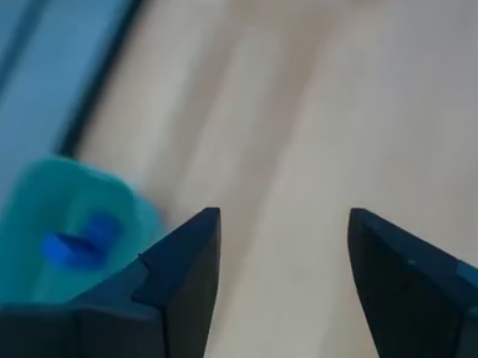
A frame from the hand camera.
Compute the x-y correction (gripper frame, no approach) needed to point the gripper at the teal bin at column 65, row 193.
left by 208 mm and down by 127 mm
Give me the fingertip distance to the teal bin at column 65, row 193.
390 mm
